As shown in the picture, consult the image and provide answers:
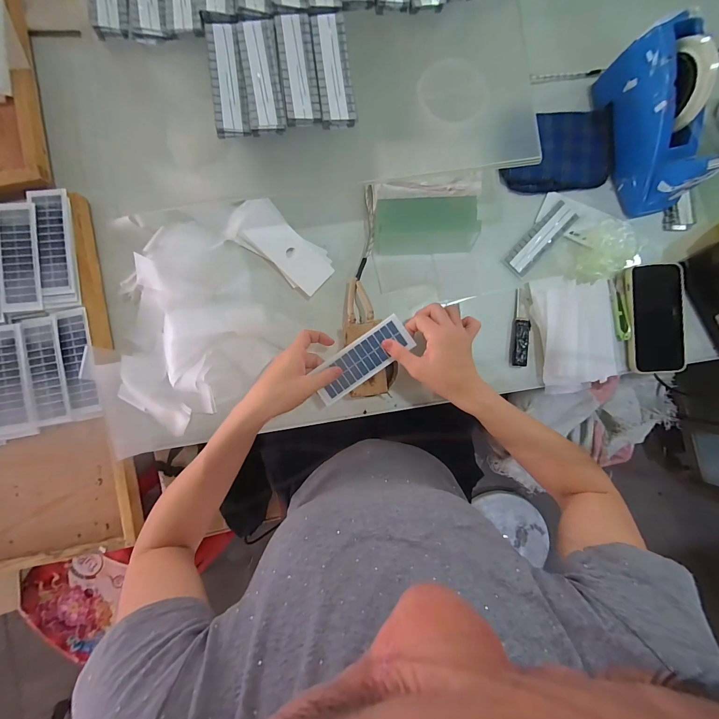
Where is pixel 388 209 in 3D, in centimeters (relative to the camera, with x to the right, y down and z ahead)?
(4.2, -21.3, 45.6)

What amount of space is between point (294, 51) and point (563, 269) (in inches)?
18.24

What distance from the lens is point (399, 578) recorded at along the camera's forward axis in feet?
0.80

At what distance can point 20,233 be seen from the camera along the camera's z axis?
0.44 meters

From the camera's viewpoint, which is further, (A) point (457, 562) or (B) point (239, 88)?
(B) point (239, 88)

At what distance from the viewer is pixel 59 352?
1.437ft

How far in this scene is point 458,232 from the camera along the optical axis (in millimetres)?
457

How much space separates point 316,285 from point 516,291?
301 mm

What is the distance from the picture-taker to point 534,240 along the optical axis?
1.595 feet

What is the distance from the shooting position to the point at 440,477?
0.46 meters

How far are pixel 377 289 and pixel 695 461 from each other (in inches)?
61.14

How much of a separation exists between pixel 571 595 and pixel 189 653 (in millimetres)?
269

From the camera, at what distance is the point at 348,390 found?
0.43 metres

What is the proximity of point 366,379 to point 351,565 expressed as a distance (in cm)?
22.3

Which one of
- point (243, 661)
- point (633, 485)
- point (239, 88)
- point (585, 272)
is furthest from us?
point (633, 485)

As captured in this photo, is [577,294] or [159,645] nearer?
[159,645]

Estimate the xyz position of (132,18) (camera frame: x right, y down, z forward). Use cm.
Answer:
(-27.0, -40.5, 38.1)

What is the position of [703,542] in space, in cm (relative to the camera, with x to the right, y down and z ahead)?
(135.0, 71.6, 125.7)

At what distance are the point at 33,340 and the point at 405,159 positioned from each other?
558 mm

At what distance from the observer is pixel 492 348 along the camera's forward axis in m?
0.50

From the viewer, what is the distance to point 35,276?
1.417 ft

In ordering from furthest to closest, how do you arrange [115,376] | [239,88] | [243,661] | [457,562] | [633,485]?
[633,485] → [115,376] → [239,88] → [457,562] → [243,661]

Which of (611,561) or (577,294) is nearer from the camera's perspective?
(611,561)
